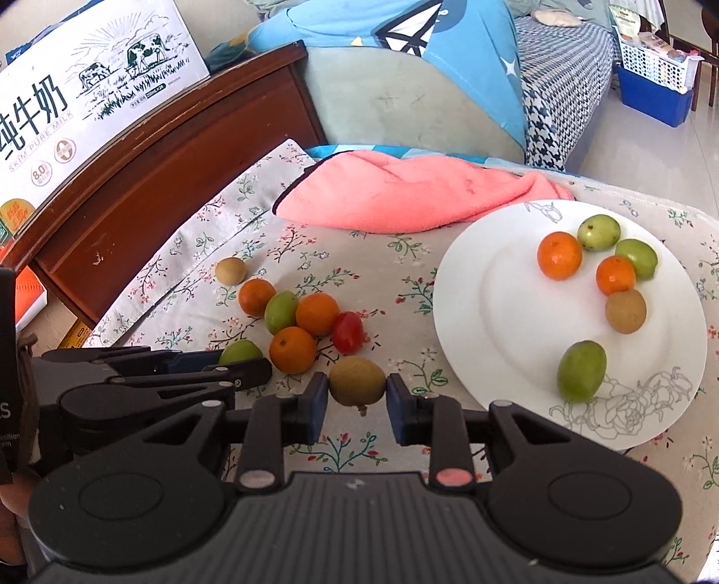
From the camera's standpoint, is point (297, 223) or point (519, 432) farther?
point (297, 223)

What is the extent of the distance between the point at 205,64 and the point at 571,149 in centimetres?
72.7

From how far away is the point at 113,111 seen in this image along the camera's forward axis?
0.286m

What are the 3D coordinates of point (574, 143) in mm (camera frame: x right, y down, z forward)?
(496, -360, 573)

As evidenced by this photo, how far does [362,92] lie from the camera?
0.394 m

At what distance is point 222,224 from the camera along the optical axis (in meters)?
0.383

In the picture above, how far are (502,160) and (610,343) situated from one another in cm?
25.9

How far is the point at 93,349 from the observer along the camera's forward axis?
17.4 cm

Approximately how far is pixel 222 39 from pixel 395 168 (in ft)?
2.121

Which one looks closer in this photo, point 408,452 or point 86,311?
point 408,452

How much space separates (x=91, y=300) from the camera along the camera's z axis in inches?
12.66

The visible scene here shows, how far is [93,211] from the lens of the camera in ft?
0.941

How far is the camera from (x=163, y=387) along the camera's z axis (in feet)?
0.429

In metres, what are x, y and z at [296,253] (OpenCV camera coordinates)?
(-0.055, -0.047, 0.311)

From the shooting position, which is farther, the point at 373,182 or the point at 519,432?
the point at 373,182

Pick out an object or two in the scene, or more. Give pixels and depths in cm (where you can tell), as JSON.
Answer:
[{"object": "milk carton box", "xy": [81, 103]}, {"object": "brown fruit", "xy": [357, 381], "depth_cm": 13.6}, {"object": "white plate", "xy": [490, 315], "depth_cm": 20.2}]

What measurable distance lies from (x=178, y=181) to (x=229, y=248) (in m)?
0.115

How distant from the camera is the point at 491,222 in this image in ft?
0.800
